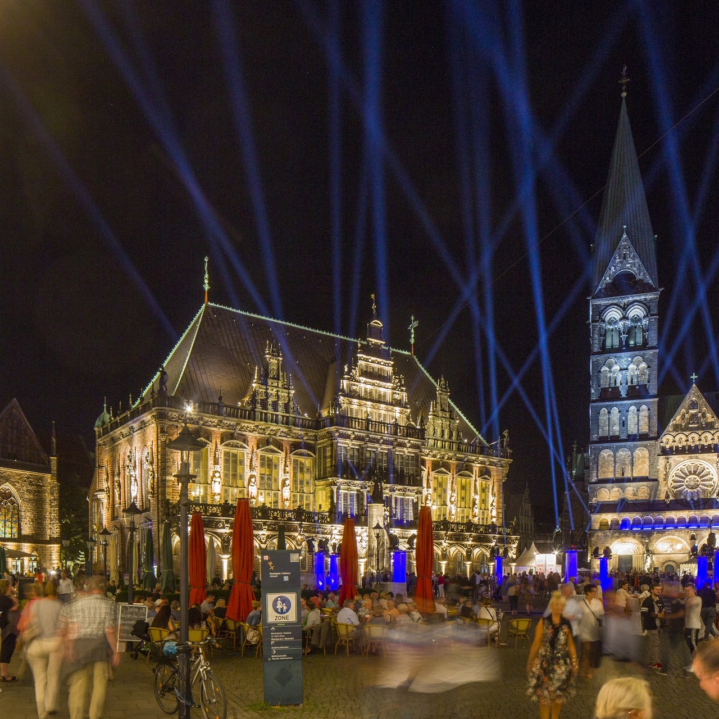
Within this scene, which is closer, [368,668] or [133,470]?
[368,668]

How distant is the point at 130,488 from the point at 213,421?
6377 mm

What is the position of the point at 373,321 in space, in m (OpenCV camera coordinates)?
(0.93, -2.57, 57.03)

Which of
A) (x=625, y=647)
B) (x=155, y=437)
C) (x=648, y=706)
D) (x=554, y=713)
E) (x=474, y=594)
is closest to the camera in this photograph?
(x=648, y=706)

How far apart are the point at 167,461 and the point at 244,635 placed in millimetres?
28498

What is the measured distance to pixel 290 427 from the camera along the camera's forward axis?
5188 cm

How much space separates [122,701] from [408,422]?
45265mm

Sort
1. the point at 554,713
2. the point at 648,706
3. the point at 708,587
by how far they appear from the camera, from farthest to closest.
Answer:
the point at 708,587
the point at 554,713
the point at 648,706

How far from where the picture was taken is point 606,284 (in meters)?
72.3

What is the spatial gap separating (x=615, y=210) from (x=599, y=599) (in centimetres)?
6372

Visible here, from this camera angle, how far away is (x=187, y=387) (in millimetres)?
48656

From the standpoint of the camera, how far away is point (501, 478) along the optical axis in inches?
2483

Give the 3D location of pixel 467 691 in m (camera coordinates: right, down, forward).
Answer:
(1.71, 5.29, 13.40)

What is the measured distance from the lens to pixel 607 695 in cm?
383

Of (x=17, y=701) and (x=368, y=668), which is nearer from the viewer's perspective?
(x=17, y=701)

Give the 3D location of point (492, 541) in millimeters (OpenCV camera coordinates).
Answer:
(9497, 12936, 59938)

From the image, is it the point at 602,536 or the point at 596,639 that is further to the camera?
the point at 602,536

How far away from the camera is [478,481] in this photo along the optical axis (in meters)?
61.3

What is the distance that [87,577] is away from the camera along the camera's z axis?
35.8ft

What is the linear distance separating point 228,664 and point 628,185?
211 feet

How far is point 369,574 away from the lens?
4184cm

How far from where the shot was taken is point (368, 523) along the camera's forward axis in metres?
40.9

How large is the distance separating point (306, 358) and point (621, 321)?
2961cm
